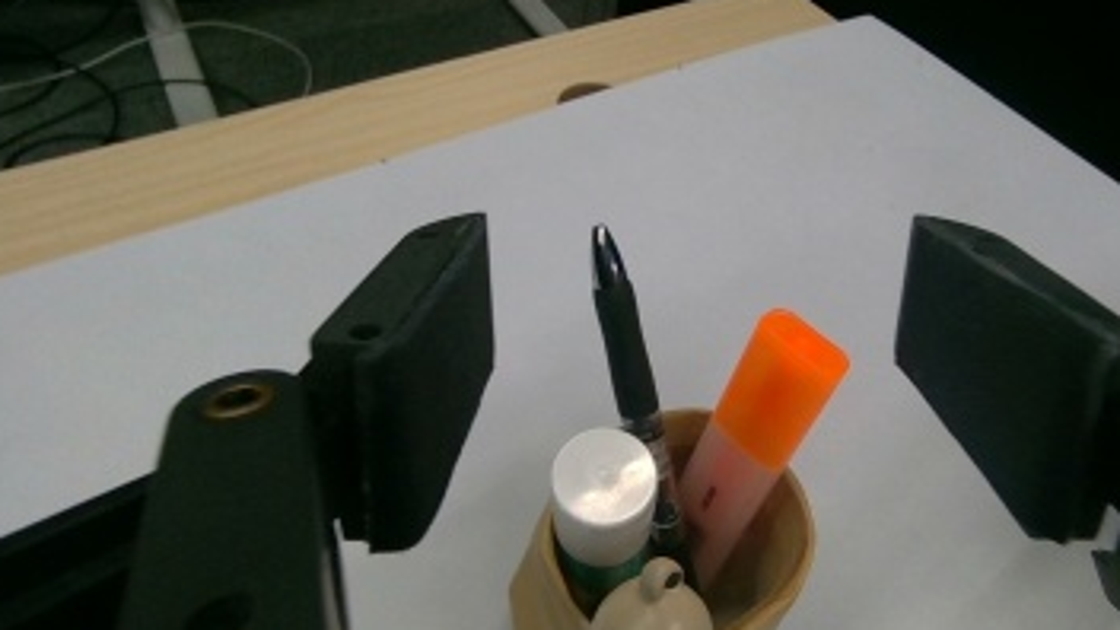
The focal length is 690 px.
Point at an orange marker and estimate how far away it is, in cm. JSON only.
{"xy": [793, 364], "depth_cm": 16.6}
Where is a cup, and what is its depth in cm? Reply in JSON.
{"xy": [784, 545], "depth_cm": 20.1}
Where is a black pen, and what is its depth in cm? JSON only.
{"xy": [612, 287], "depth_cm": 18.1}
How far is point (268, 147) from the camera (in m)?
0.394
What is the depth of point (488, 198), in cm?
36.1
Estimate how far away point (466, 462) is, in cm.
26.9
